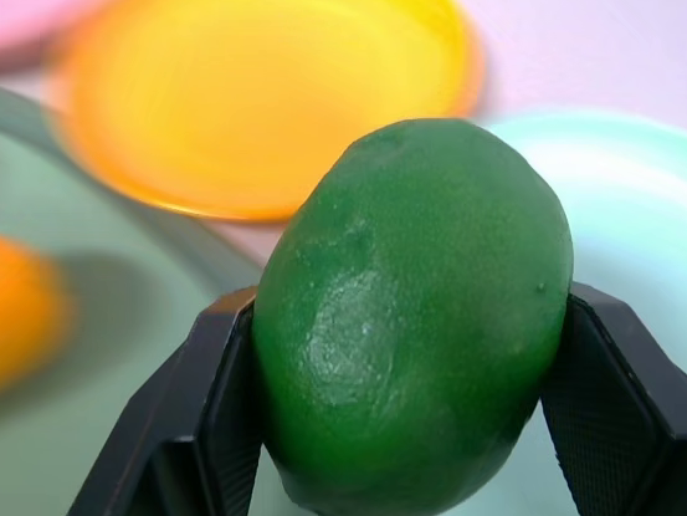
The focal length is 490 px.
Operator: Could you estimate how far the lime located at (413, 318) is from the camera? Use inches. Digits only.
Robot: 2.7
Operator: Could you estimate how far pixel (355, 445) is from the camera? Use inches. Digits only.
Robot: 2.6
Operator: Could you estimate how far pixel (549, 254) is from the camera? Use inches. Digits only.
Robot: 3.1
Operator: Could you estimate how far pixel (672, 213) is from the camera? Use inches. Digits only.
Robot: 7.4
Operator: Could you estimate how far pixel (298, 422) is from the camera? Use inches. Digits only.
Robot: 2.8
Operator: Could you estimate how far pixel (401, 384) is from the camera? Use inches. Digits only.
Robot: 2.6
